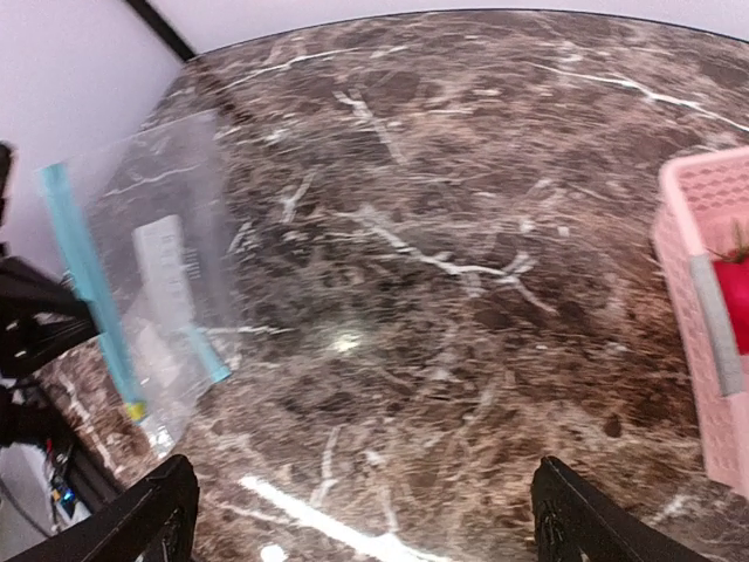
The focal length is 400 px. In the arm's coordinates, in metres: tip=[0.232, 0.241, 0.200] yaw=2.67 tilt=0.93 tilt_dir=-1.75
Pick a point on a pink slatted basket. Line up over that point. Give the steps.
Pink slatted basket: at (706, 186)
Going straight down, the gripper lands at: (464, 461)
Gap right in the image ≈ 0.203 m
Gap up in the image ≈ 0.152 m
Image right, in the arm's axes = (cos(yaw), sin(yaw)) = (cos(2.67), sin(2.67)) = (-0.891, 0.454)
Image up, in the arm's axes = (-sin(yaw), cos(yaw)) = (-0.454, -0.891)
Move = gap right × image right + gap up × image up = 0.203 × (-0.891, 0.454) + 0.152 × (-0.454, -0.891) = (-0.250, -0.043) m
New position = tip + move = (0.232, 0.241) + (-0.250, -0.043) = (-0.018, 0.198) m
Distance to move = √((-0.250)² + (-0.043)²) = 0.254 m
Lined up already (within 0.02 m)? 0.254 ≥ 0.02, so no
